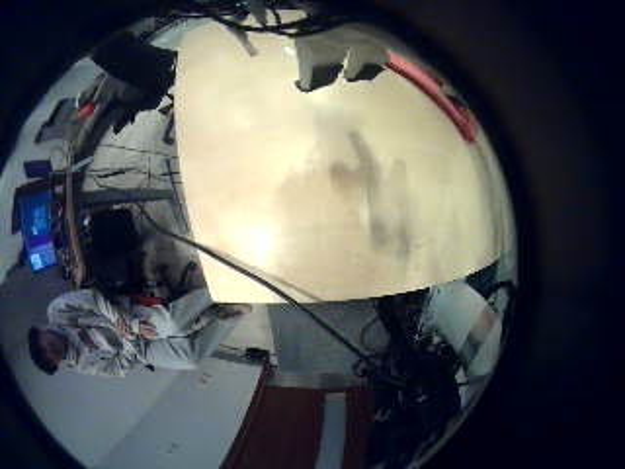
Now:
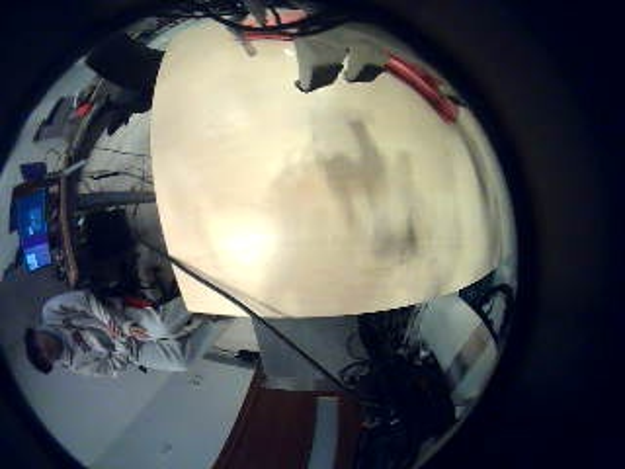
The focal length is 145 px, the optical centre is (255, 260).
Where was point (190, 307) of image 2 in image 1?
[215, 297]
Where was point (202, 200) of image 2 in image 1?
[237, 185]
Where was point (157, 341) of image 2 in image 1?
[166, 338]
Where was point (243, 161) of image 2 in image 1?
[280, 148]
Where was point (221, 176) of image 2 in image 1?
[258, 162]
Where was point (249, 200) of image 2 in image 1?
[286, 185]
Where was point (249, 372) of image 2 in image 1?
[256, 370]
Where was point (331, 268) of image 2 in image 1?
[362, 250]
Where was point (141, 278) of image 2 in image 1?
[147, 277]
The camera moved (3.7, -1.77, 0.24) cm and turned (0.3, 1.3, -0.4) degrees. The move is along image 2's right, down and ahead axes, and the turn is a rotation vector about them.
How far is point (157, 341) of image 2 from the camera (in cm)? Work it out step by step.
Same point in image 1: (166, 338)
Lens distortion: too large to triangulate
Depth by eye ≈ 67.7 cm
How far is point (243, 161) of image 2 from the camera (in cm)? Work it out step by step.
Same point in image 1: (280, 148)
Lens distortion: too large to triangulate
Depth by eye ≈ 12.9 cm
